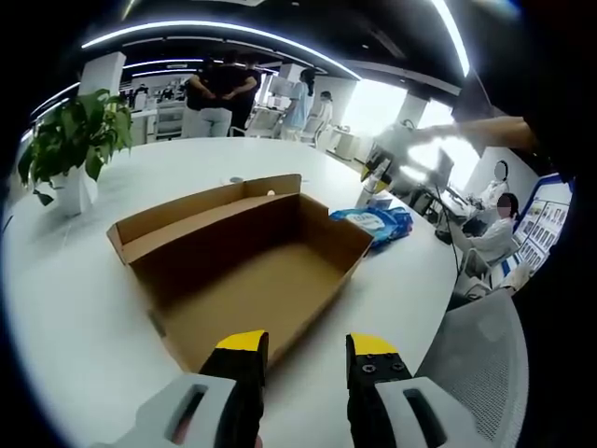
Guess how far pixel (x=378, y=200) is from the lens. 531 millimetres.
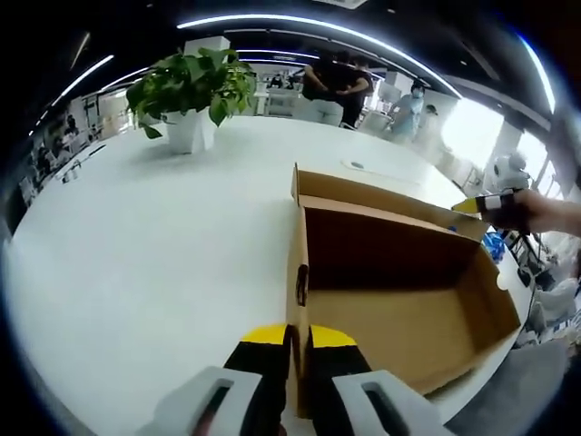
Guess how far the white table at (x=164, y=244) is from the lens. 211 millimetres.
